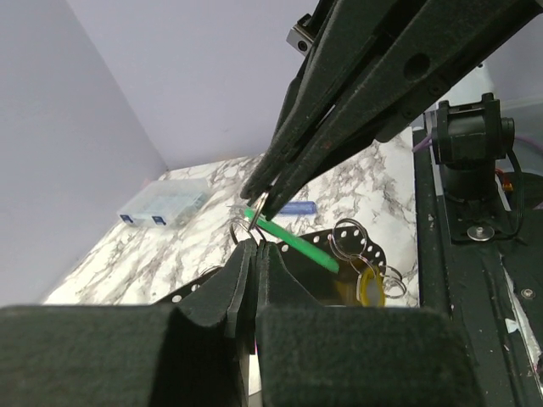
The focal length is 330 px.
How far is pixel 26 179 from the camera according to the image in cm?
66.9

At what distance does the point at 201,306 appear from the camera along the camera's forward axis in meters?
0.08

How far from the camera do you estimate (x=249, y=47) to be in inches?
29.28

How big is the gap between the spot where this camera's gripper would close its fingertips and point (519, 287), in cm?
34.9

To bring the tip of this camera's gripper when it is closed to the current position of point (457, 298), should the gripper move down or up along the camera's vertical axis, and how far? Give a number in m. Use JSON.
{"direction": "down", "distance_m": 0.085}

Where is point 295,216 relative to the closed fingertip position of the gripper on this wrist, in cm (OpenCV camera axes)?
(4.5, -0.3, 45.4)

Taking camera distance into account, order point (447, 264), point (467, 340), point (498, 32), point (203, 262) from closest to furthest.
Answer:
point (498, 32)
point (467, 340)
point (447, 264)
point (203, 262)

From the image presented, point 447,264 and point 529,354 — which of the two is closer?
point 529,354

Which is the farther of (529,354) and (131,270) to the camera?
(131,270)

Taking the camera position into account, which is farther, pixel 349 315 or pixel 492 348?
pixel 492 348

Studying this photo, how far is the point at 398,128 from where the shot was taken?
0.17 m

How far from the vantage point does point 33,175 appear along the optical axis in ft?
2.24

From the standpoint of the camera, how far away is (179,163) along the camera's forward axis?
3.353 feet

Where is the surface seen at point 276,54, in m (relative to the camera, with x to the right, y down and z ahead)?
(0.004, -0.342, 0.738)

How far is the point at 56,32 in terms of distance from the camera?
749 mm

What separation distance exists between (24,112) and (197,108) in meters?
0.38

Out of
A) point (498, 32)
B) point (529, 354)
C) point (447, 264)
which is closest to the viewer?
point (498, 32)

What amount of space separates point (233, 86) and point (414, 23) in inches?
29.85

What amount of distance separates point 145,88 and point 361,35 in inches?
35.27

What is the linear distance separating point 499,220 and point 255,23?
599 millimetres

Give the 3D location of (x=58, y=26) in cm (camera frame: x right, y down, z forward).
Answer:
(-49.4, -41.6, 75.4)

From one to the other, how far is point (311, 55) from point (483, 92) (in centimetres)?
34.2

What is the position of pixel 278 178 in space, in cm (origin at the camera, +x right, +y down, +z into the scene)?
(0.2, -1.2, 13.6)

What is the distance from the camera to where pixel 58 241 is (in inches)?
28.30

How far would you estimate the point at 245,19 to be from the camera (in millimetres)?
709

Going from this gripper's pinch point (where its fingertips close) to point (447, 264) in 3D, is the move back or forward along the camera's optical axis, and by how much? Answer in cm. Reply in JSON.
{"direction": "forward", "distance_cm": 26.7}

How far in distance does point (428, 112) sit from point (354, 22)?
67.2cm
